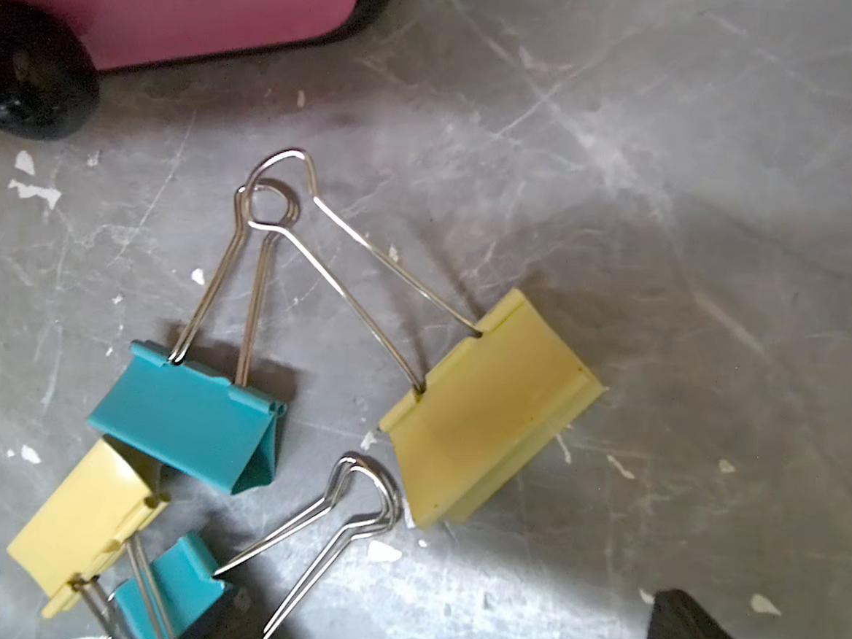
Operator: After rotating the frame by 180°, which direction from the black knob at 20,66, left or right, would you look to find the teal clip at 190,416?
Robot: left
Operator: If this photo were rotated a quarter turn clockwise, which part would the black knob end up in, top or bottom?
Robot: top
